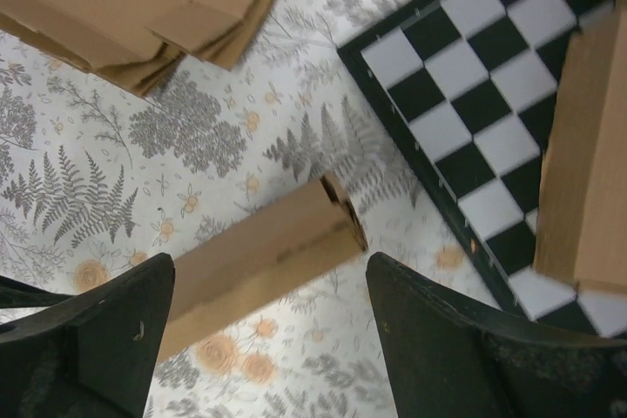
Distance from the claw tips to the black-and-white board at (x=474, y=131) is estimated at 23.1 cm.
